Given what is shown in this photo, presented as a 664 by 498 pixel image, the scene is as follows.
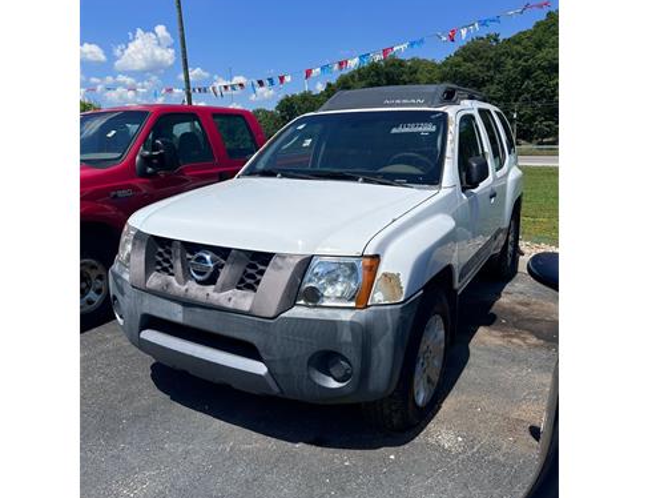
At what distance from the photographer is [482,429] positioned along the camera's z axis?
2935mm

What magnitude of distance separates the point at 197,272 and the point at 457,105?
2658 mm

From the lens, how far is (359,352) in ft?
7.57

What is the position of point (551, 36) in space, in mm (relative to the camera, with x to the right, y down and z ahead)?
(19808, -19165, 45884)

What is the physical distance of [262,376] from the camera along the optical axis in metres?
2.43

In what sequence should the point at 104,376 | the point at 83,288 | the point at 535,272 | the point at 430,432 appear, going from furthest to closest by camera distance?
1. the point at 83,288
2. the point at 104,376
3. the point at 430,432
4. the point at 535,272

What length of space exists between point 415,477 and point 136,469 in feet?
4.67

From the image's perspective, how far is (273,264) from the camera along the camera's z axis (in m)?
2.37

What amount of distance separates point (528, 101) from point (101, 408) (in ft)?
146

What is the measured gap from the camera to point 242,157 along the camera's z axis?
19.5 ft

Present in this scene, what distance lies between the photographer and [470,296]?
530 centimetres

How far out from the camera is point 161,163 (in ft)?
15.2

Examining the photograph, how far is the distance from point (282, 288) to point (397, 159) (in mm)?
1635

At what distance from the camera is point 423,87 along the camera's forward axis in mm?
4492

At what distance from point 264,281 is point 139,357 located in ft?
6.49

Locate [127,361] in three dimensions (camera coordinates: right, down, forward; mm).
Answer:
(-1538, 843, 3780)

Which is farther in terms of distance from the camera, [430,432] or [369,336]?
[430,432]

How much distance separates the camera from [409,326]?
2463mm

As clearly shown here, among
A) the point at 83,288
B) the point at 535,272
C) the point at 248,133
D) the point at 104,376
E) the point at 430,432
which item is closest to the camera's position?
the point at 535,272

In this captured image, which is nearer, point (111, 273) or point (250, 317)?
point (250, 317)

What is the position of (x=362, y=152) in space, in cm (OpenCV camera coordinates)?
(23, -72, 375)

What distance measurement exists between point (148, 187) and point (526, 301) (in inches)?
152

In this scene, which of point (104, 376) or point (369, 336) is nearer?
point (369, 336)
